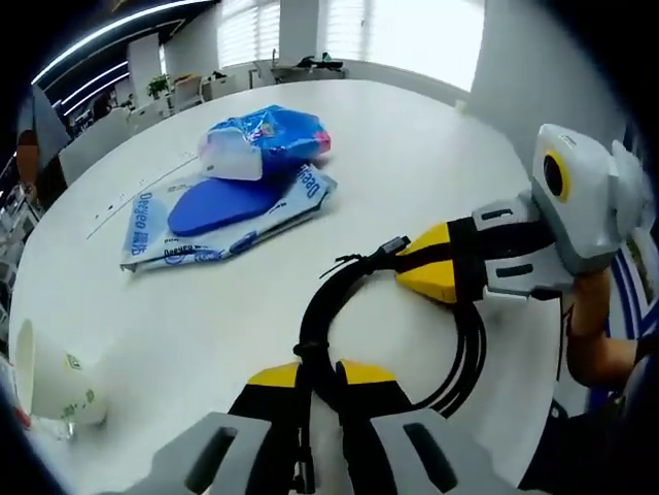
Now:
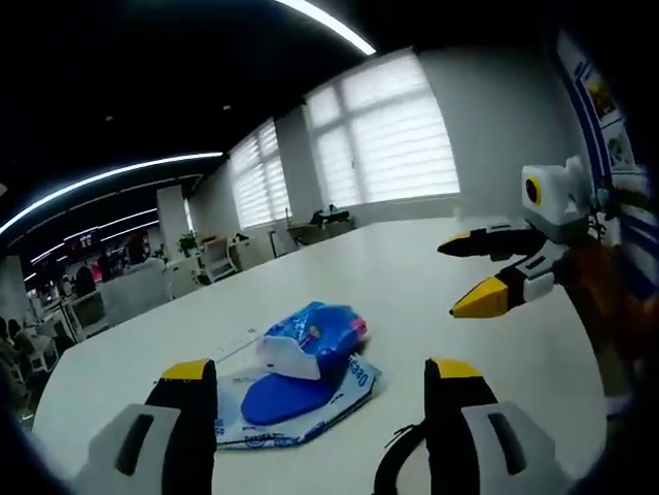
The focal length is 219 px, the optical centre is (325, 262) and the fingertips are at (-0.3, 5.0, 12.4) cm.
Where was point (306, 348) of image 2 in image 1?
[252, 141]
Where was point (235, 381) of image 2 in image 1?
[170, 189]
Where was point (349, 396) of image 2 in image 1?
[292, 207]
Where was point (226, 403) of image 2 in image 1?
[155, 215]
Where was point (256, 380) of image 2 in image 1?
[192, 186]
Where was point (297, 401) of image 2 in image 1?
[230, 208]
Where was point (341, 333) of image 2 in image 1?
[299, 139]
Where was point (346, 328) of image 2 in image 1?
[306, 137]
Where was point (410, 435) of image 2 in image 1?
[354, 268]
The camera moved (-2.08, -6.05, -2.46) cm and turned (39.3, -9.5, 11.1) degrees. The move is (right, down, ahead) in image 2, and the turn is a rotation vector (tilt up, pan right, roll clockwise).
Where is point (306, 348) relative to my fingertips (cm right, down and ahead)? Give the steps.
In image 1: (252, 141)
Lens distortion: too large to triangulate
Depth ≈ 23.6 cm
Right of the camera ≈ -2.2 cm
Down from the camera ≈ 9.8 cm
From the fingertips = (right, down, depth) - fingertips = (-2.2, 9.8, 23.6) - (-0.3, 5.0, 12.4) = (-1.9, 4.8, 11.2) cm
Between the fingers? no
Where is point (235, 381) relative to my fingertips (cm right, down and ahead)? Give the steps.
In image 1: (170, 189)
Lens distortion: too large to triangulate
Depth ≈ 24.3 cm
Right of the camera ≈ -12.0 cm
Down from the camera ≈ 15.8 cm
From the fingertips = (right, down, depth) - fingertips = (-12.0, 15.8, 24.3) - (-0.3, 5.0, 12.4) = (-11.7, 10.8, 11.9) cm
Between the fingers? no
